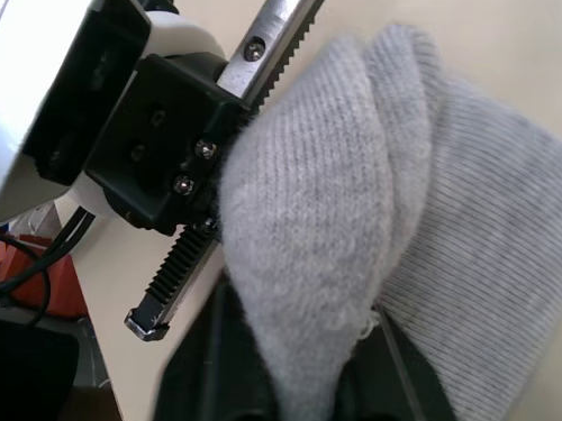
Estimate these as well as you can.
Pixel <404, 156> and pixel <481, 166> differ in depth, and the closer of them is pixel <404, 156>.
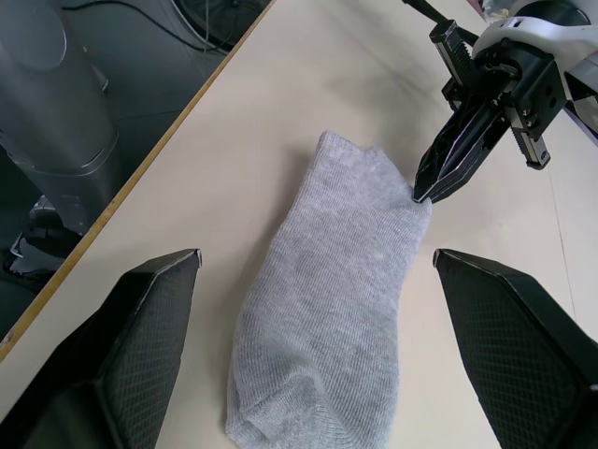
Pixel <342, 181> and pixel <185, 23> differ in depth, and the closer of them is pixel <342, 181>.
